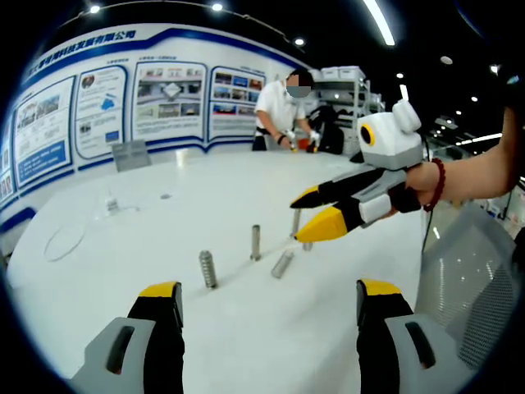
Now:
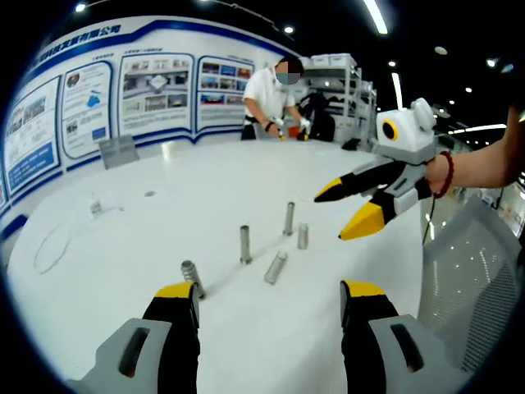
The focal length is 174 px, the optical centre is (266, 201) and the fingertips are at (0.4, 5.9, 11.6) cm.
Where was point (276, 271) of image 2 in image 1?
[283, 268]
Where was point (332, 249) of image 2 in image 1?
[335, 252]
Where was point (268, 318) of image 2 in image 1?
[274, 308]
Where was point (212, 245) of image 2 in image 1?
[224, 242]
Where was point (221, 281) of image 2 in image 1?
[231, 275]
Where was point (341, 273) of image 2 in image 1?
[342, 273]
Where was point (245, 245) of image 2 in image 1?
[256, 243]
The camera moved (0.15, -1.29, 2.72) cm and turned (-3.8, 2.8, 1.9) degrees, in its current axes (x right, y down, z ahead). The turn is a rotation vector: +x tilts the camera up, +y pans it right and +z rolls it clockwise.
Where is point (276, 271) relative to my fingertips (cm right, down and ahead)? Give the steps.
In image 1: (283, 268)
Lens distortion: small
Corrected for the turn = (283, 268) rotated by (3.8, -2.8, -1.9) degrees = (276, 254)
Disparity in y = 254 - 271 = -17 px
Pixels from centre = 254 - 201 = 53 px
Depth = (focal length × move down - pixels from centre × move ahead) / disparity = (174 × (-1.29) - 53 × 2.72) / (-17) = (-224.46 - 144.16) / (-17) = -368.62 / (-17) = 21.7 cm
Right of the camera ≈ 1.3 cm
Down from the camera ≈ 9.3 cm
From the fingertips = (right, down, depth) - fingertips = (1.3, 9.3, 21.7) - (0.4, 5.9, 11.6) = (0.9, 3.4, 10.1) cm
Is that point where the fingertips would close? no
